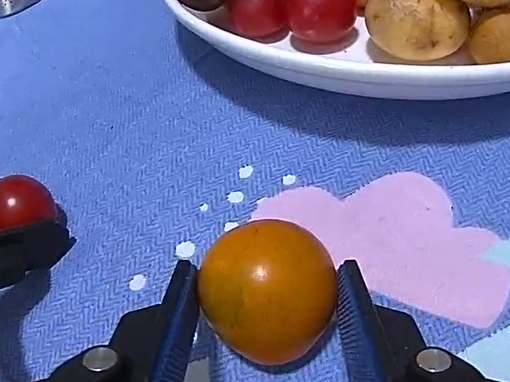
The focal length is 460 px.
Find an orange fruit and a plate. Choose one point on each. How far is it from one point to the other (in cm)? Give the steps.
Orange fruit: pixel (268, 276), depth ≈ 10.9 cm
Plate: pixel (359, 68), depth ≈ 14.9 cm
Difference in the image plane ≈ 6.6 cm
Depth difference = 14.9 - 10.9 = 4.0 cm
Straight-line distance = sqrt(difference in the image plane^2 + depth difference^2) = sqrt(6.6^2 + 4.0^2) = 7.7 cm
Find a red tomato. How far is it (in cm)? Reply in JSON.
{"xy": [15, 202], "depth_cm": 15.3}
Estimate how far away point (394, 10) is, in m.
0.170
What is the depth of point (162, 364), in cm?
8.1
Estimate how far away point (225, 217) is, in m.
0.165
